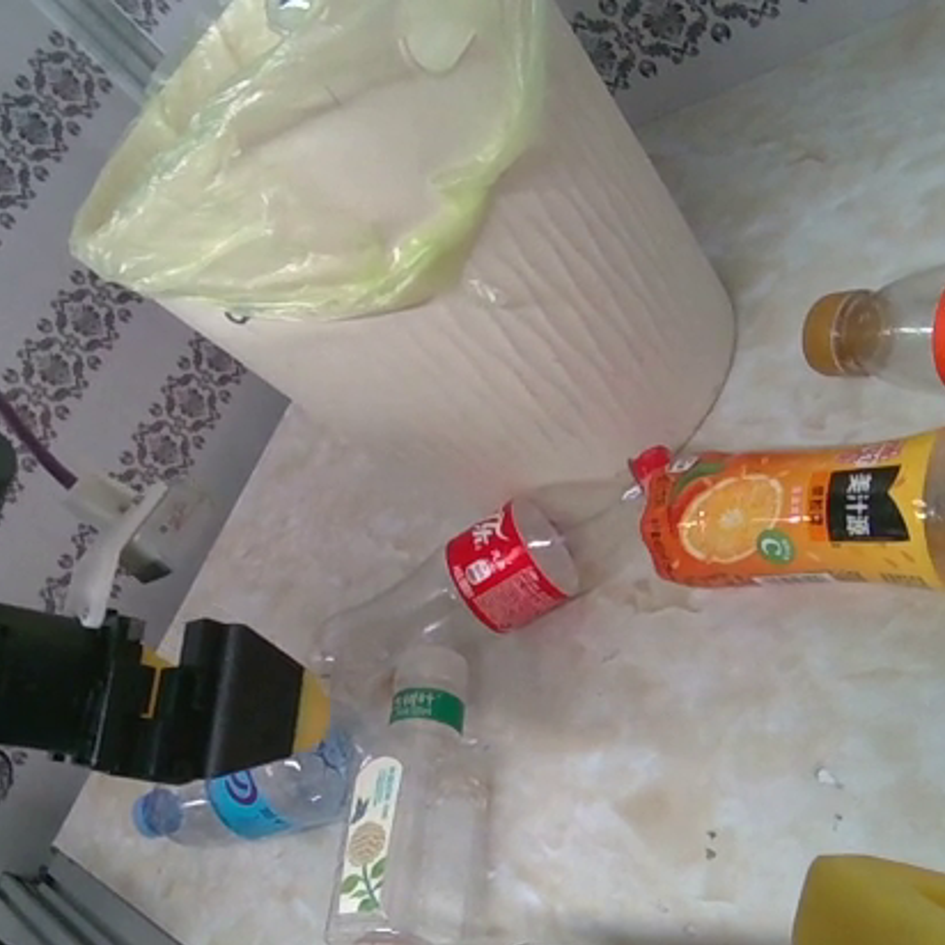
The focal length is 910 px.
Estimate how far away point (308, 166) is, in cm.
35.7
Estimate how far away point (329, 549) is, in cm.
71.9
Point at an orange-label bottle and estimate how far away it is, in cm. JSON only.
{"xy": [758, 517], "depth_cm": 37.5}
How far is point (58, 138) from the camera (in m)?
0.846
